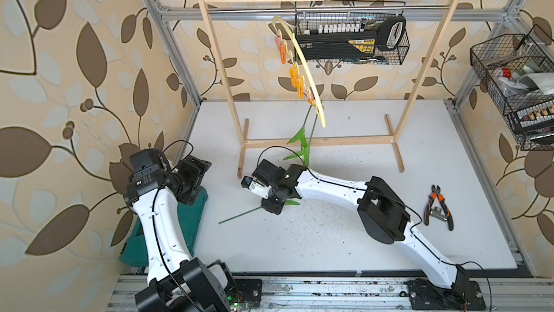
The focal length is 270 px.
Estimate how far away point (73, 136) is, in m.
0.630
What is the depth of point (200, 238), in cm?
86.3
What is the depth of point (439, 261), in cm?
63.3
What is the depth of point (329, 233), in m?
0.868
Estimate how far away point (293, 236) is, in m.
0.861
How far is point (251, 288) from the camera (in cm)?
76.0
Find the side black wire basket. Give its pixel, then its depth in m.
(546, 102), 0.700 m
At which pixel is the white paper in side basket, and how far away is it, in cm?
(548, 83), 65.2 cm
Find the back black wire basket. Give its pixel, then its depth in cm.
(349, 32), 85.1 cm
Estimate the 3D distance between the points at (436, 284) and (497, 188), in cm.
55.6
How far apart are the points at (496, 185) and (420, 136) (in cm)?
31.9
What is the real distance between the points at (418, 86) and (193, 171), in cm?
69.1
